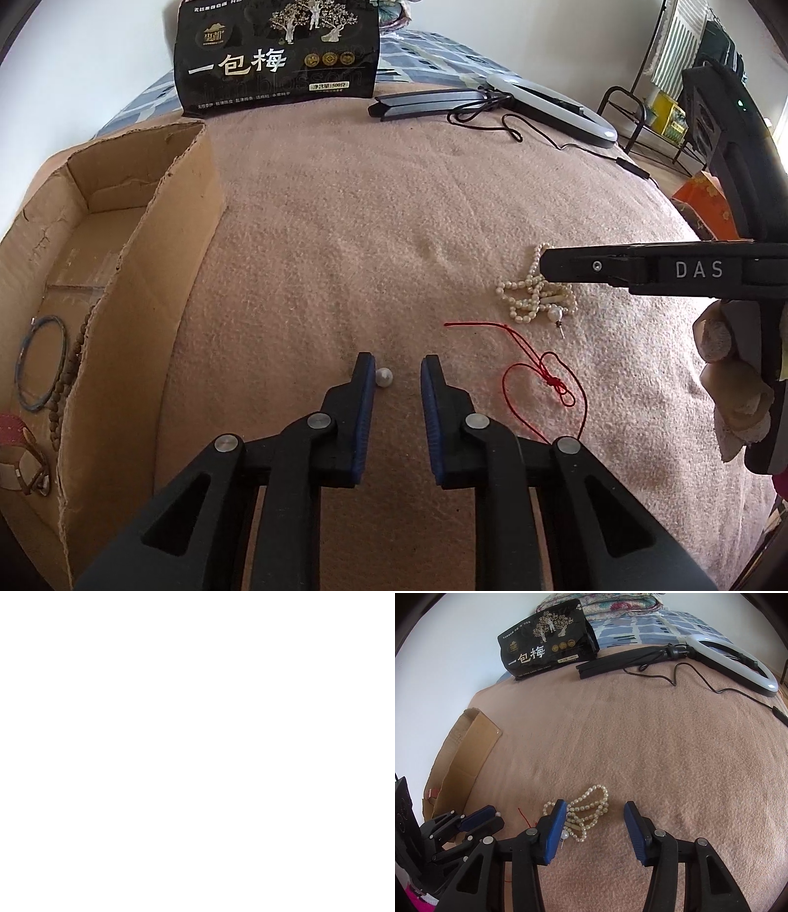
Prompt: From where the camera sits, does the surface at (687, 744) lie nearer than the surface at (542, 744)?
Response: Yes

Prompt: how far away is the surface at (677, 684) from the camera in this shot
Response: Seen from the camera, the surface at (677, 684) lies at a depth of 17 centimeters.

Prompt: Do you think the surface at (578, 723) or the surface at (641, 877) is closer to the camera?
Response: Of the two, the surface at (578, 723) and the surface at (641, 877), the one nearest the camera is the surface at (641, 877).

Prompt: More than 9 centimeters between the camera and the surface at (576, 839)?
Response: Yes

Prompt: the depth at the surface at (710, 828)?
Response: The camera is separated from the surface at (710, 828) by 9 centimeters.

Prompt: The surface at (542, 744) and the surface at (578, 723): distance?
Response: As the crow flies, the surface at (542, 744) to the surface at (578, 723) is 5 centimeters.

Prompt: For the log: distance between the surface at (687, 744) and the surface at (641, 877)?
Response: The real-world distance between the surface at (687, 744) and the surface at (641, 877) is approximately 13 centimeters.

